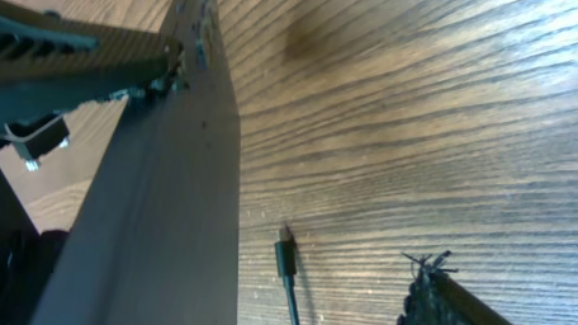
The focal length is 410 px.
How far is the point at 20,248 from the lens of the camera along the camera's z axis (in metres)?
0.15

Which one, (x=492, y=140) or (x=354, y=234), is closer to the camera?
(x=492, y=140)

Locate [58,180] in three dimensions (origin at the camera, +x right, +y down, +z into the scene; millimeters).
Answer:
(-259, 20, 467)

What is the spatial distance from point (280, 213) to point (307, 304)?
5.7cm

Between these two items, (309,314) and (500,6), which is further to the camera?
(309,314)

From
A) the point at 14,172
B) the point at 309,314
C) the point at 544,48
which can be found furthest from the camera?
the point at 14,172

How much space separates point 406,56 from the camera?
0.591 ft

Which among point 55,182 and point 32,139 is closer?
point 32,139

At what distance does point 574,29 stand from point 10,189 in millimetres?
206

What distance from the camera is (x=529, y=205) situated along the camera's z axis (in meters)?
0.16

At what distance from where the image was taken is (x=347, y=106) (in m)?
0.20

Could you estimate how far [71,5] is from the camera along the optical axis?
37.0cm

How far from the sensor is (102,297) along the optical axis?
0.05m

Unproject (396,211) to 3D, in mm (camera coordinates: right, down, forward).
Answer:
(52, 23, 201)

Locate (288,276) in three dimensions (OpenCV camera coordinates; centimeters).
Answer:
(0.0, 6.5, 24.1)

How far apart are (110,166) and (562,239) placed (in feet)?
0.54

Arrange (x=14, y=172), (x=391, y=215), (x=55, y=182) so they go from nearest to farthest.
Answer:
1. (x=391, y=215)
2. (x=55, y=182)
3. (x=14, y=172)

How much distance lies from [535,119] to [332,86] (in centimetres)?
9.3

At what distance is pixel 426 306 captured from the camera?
0.09 meters

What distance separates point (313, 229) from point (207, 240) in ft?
0.43

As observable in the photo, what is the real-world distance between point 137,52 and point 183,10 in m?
0.05

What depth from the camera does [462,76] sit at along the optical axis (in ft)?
0.55

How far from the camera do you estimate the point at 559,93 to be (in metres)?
0.15
